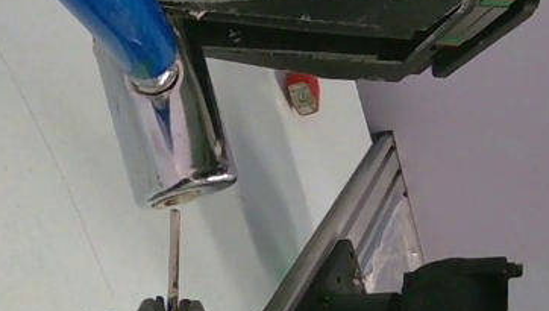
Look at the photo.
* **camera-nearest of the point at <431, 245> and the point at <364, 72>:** The point at <364, 72>.
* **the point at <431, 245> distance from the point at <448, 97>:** 18.0 cm.
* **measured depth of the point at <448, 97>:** 72.8 cm.
